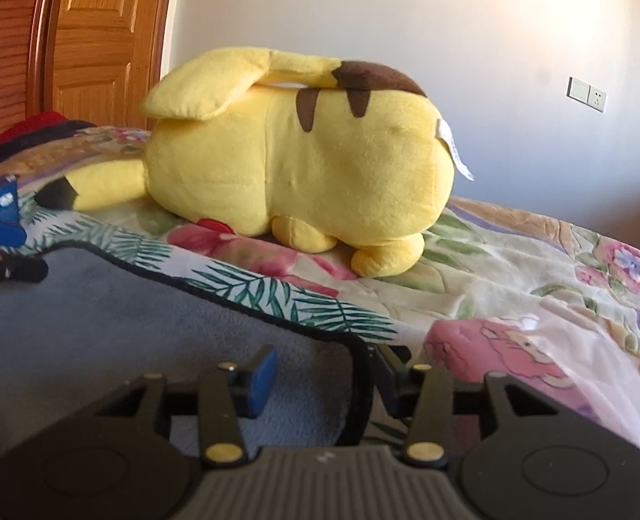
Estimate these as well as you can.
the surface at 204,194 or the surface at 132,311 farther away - The surface at 204,194.
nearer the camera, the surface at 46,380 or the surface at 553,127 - The surface at 46,380.
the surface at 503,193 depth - 1.197 meters.
